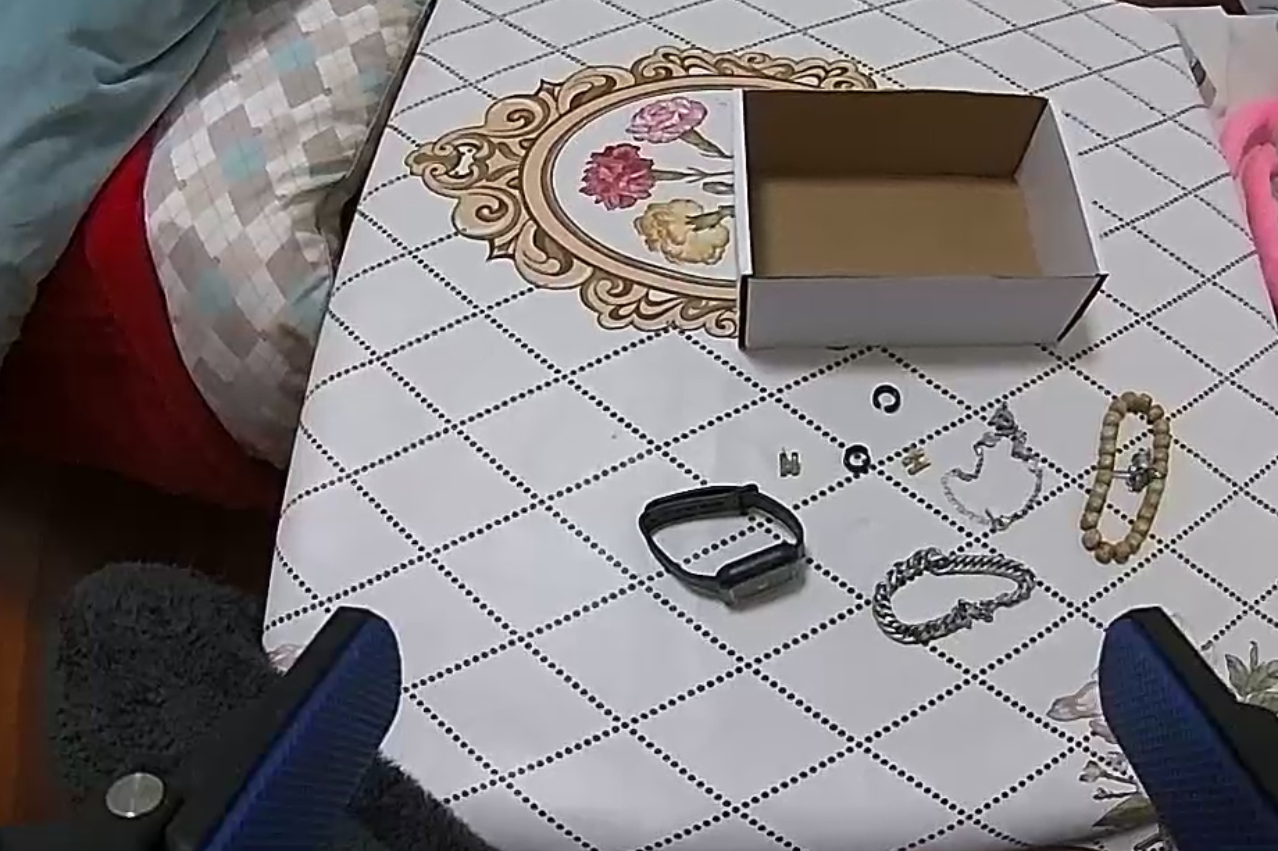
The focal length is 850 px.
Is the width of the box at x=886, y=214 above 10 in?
No.
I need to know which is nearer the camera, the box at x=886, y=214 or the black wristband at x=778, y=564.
The black wristband.
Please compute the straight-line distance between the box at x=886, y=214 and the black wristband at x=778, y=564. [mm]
218 mm.
